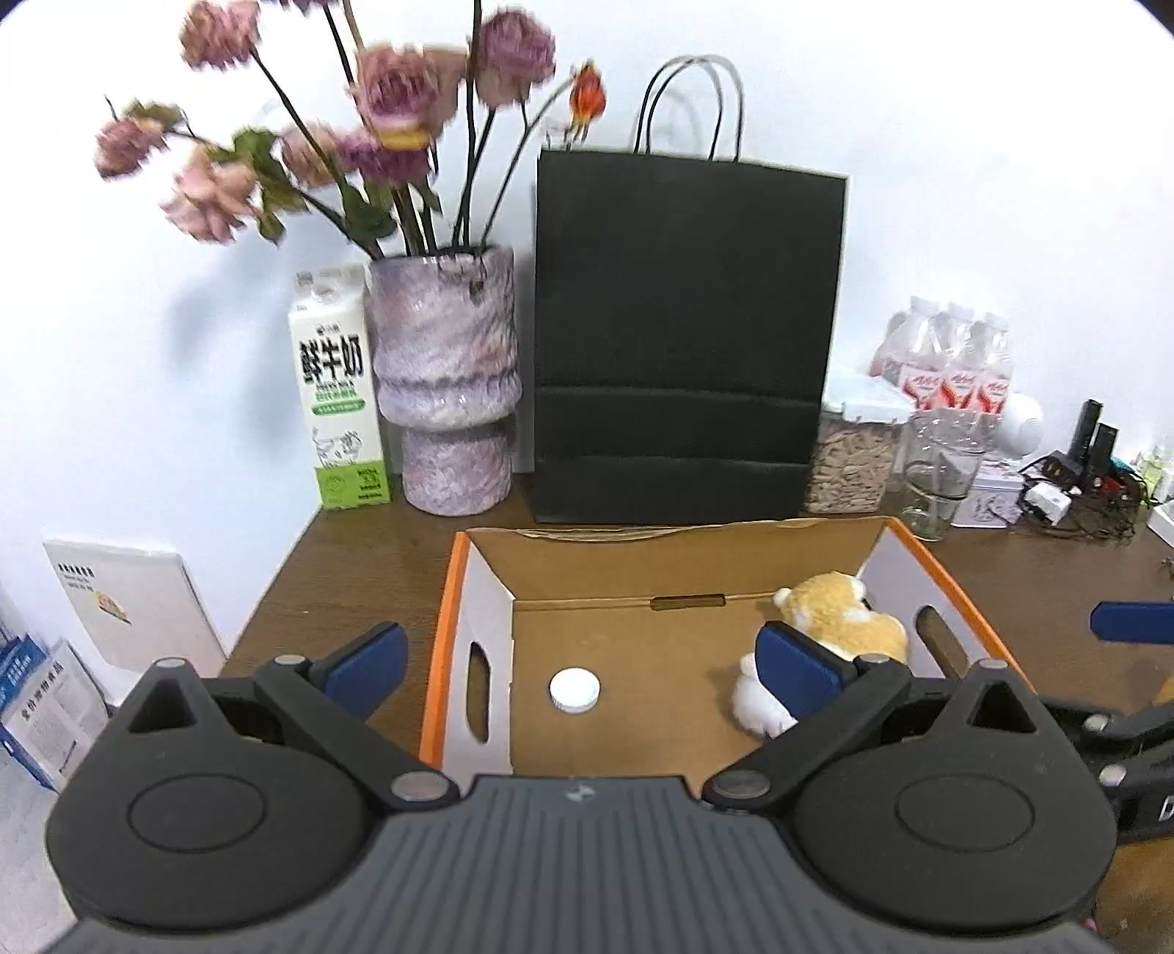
Operator: How wide is the white plastic bottle cap at (x=572, y=687) where the fingers would close on it? A rough figure will do.
Robot: ~3 cm
Operator: depth from camera for the cardboard box at (x=658, y=610)
A rough figure will do.
Robot: ~41 cm
Operator: Tell me the distance from the viewpoint to the milk carton at (x=328, y=323). A rough figure will do.
Robot: ~44 cm
Operator: How much distance separates the camera from the white plastic bottle cap at (x=572, y=687)? A rough figure will do.
Robot: ~33 cm
